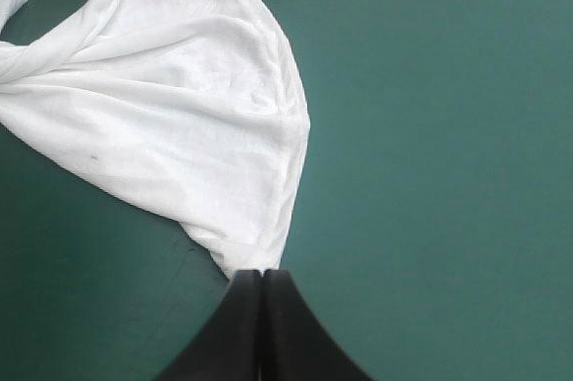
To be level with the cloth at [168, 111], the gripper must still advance 30.8 centimetres.
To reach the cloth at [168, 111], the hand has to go left.
